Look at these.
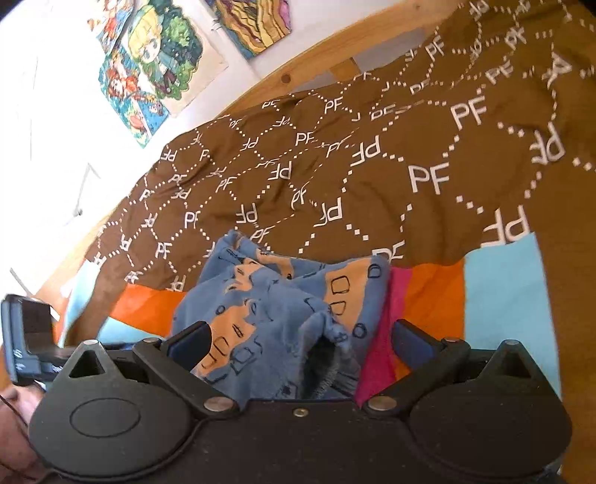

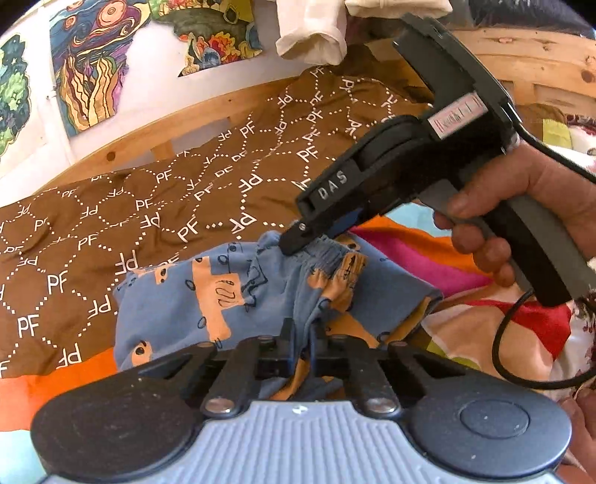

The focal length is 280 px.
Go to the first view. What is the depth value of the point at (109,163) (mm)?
969 millimetres
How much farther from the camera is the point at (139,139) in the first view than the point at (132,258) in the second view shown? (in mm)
510 millimetres
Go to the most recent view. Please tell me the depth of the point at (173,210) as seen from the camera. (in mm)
344 millimetres
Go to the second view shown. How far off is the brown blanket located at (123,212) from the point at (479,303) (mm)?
472 millimetres
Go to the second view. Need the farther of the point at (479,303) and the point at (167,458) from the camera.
the point at (479,303)
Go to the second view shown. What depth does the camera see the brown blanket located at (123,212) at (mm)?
374 millimetres
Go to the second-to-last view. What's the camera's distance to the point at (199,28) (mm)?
479 millimetres
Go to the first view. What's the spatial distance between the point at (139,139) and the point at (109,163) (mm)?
323 millimetres
